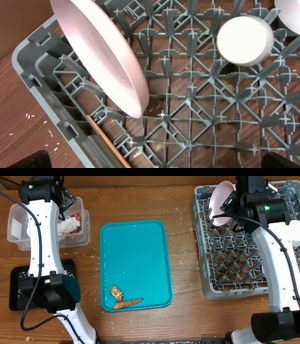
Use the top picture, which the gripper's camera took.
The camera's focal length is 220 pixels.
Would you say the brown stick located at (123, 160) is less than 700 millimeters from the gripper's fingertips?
yes
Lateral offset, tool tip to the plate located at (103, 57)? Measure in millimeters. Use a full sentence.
The off-center distance of the plate located at (103, 57) from the gripper centerline is 77 millimeters to the left.
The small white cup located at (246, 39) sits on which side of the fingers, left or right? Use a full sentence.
From the hand's current position, the small white cup located at (246, 39) is to the right.
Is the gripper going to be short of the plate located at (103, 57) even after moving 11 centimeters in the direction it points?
yes
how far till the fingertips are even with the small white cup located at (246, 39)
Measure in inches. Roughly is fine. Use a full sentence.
The approach-axis offset between the TCP and the small white cup located at (246, 39) is 7 inches.
